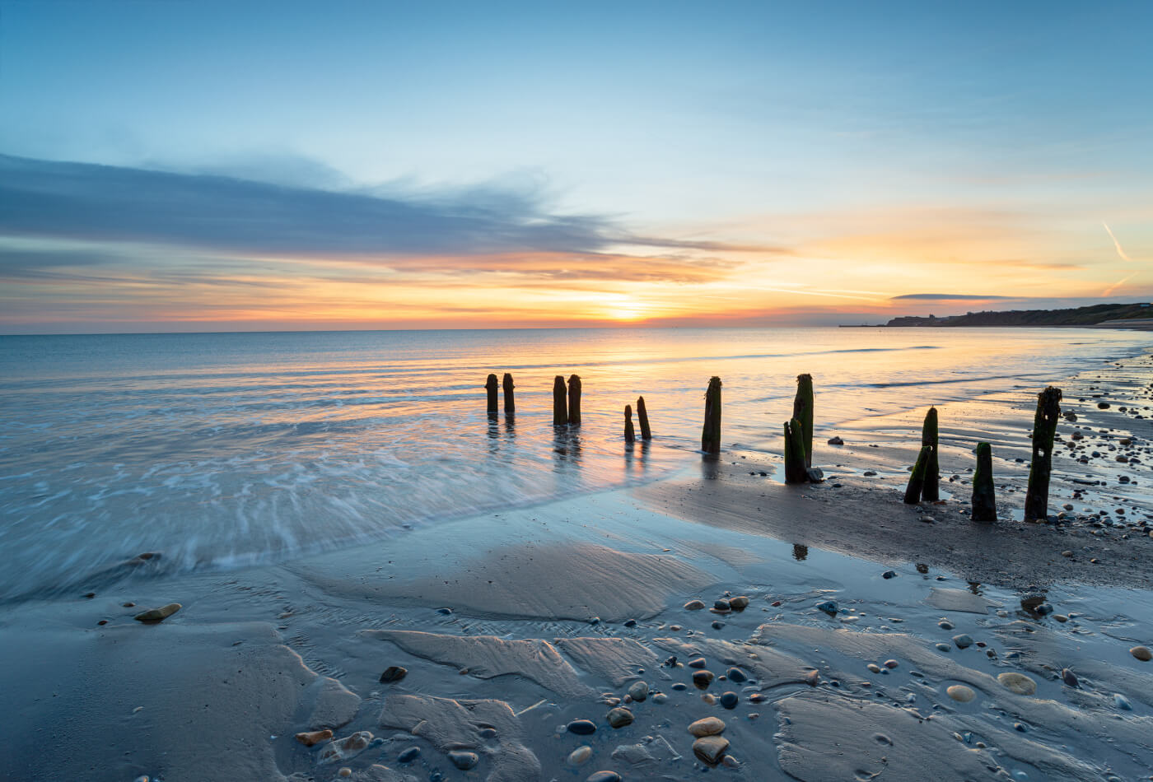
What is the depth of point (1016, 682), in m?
4.645
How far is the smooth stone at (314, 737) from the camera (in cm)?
423.0
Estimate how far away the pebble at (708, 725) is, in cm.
420.7
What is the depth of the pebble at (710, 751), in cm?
397.3
